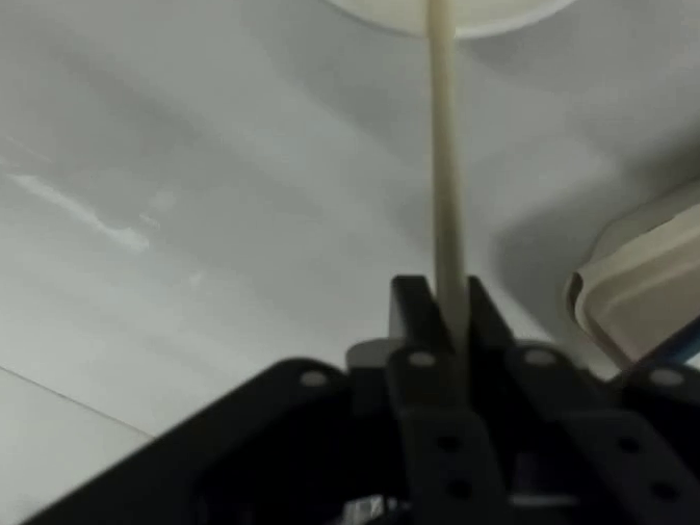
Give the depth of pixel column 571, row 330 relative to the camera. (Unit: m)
I'd say 0.398 m.

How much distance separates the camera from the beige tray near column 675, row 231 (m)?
Roughly 0.296 m.

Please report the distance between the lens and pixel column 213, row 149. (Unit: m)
Roughly 0.333 m from the viewpoint.

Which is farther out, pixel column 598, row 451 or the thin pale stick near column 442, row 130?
My answer is the thin pale stick near column 442, row 130.

